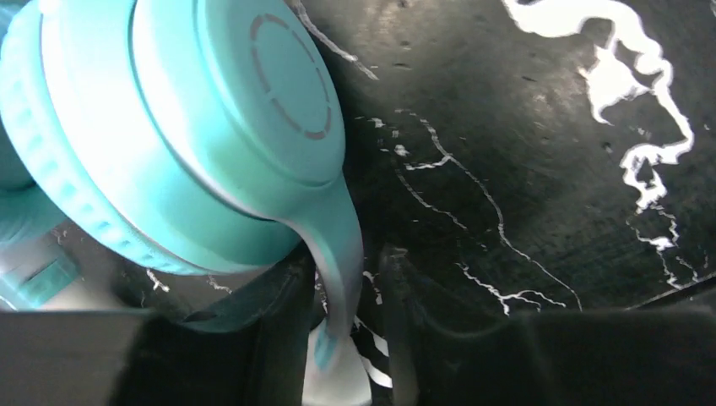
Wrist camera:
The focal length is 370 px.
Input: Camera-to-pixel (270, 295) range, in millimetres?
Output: 90
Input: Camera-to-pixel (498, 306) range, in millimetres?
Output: 153
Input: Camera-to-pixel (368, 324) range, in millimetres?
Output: 174
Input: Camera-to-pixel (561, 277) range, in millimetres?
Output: 141
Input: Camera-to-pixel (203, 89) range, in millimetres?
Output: 86
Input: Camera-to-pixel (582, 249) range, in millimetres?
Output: 135
